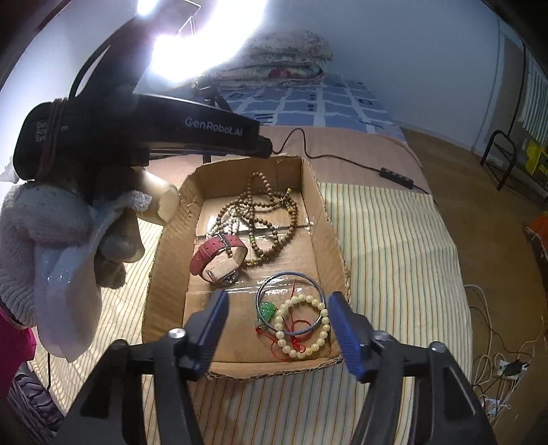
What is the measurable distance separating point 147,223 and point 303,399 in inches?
13.53

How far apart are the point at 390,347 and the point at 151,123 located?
0.13m

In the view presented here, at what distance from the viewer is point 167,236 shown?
0.22 m

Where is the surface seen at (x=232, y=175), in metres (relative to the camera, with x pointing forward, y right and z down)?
(0.301, -0.064, -0.094)

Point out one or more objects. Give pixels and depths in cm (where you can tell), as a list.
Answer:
- shallow cardboard box (328,218): 20.9 cm
- cream bead bracelet (304,328)
- red-strap watch (219,256)
- metal bangle (289,303)
- long brown bead necklace (271,205)

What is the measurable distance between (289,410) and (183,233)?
0.24m

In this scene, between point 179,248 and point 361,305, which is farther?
point 179,248

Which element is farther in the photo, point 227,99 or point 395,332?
point 227,99

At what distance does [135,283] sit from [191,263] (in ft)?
0.41

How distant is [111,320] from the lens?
0.21 m

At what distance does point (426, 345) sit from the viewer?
0.17 metres

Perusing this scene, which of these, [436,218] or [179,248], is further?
[436,218]

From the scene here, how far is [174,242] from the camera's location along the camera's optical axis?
0.760 feet

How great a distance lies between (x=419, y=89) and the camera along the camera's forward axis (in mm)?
991

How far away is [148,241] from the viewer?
29.1 centimetres

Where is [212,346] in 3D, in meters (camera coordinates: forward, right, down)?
(0.077, -0.026, 0.045)

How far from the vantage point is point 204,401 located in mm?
158

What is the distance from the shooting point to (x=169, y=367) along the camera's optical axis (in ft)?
0.17
